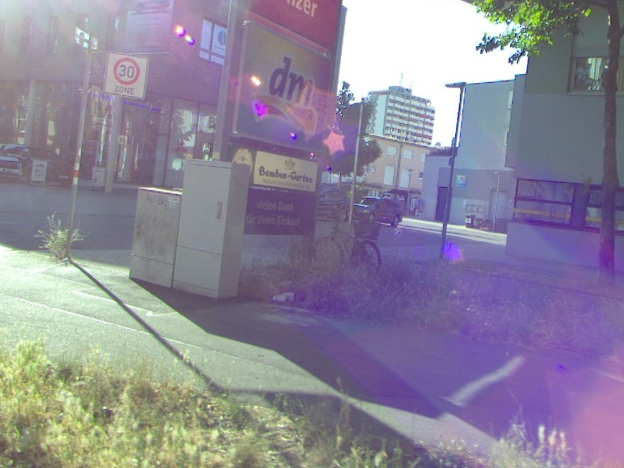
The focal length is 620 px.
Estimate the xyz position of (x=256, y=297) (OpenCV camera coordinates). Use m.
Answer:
(-0.65, 0.73, 7.57)

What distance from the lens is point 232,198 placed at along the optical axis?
7126 millimetres

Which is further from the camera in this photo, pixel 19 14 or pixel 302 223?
pixel 19 14

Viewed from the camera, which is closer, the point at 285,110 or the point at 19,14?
the point at 285,110

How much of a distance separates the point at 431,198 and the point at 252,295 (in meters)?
49.5

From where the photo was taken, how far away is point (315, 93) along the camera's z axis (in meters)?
9.33

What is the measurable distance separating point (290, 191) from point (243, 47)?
2.14m

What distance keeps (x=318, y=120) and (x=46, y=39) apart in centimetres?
3056

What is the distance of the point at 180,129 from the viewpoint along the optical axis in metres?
36.6

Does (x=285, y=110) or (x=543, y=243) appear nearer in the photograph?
(x=285, y=110)

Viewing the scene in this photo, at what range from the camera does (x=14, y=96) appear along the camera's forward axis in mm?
46609

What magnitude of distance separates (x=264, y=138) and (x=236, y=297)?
7.45ft

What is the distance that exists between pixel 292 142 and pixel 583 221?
1285 cm

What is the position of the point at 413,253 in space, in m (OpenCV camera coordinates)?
(2.97, 0.55, 17.82)

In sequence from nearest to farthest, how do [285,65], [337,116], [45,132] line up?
[285,65] → [337,116] → [45,132]

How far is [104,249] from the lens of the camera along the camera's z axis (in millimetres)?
11635

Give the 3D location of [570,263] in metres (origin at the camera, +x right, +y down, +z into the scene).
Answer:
(8.03, 0.90, 18.68)

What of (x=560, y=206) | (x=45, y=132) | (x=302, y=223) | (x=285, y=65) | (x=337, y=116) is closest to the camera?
(x=285, y=65)

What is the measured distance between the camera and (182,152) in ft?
121

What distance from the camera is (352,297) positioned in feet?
24.0

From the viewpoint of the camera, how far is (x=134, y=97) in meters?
9.19

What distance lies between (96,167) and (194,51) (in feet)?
33.3

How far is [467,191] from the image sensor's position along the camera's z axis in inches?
2049
